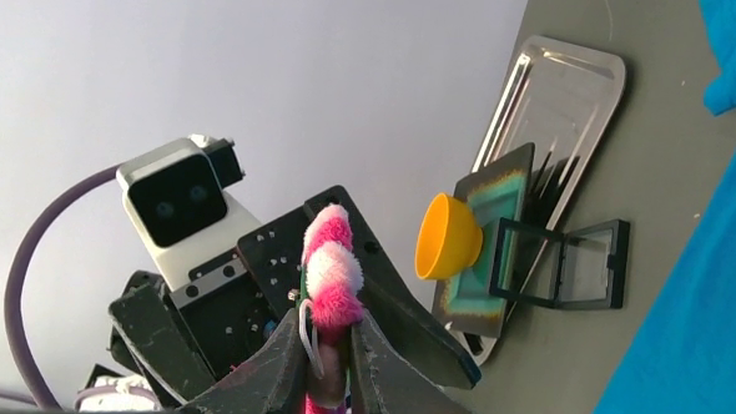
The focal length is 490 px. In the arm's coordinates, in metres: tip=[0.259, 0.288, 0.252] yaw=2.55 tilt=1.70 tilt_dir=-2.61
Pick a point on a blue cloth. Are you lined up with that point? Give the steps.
Blue cloth: at (681, 370)
Going straight down, the gripper lands: right of the picture
Offset right in the picture: about -0.041 m
Offset up in the picture: about 0.110 m
Picture right, in the arm's axes = (cos(yaw), sin(yaw)) = (cos(2.55), sin(2.55)) = (-0.830, 0.558)
Picture up, in the arm's axes = (-sin(yaw), cos(yaw)) = (-0.558, -0.830)
Move = offset right * picture right + offset up * picture up = -0.041 * (-0.830, 0.558) + 0.110 * (-0.558, -0.830) = (-0.027, -0.114) m
Target = tip + move = (0.259, 0.288) + (-0.027, -0.114) = (0.232, 0.174) m
Length of the move = sqrt((-0.027)^2 + (-0.114)^2) = 0.117 m
Lined up (within 0.02 m)? 0.117 >= 0.02, so no
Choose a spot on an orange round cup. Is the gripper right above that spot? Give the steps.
Orange round cup: at (450, 235)
Going straight down, the gripper lands: right of the picture
Offset right in the picture: about -0.088 m
Offset up in the picture: about 0.399 m
Picture right, in the arm's axes = (cos(yaw), sin(yaw)) = (cos(2.55), sin(2.55)) = (-0.830, 0.558)
Picture up, in the arm's axes = (-sin(yaw), cos(yaw)) = (-0.558, -0.830)
Move = offset right * picture right + offset up * picture up = -0.088 * (-0.830, 0.558) + 0.399 * (-0.558, -0.830) = (-0.150, -0.380) m
Target = tip + move = (0.259, 0.288) + (-0.150, -0.380) = (0.109, -0.092) m
Length of the move = sqrt((-0.150)^2 + (-0.380)^2) = 0.409 m
Lined up (within 0.02 m)? 0.409 >= 0.02, so no
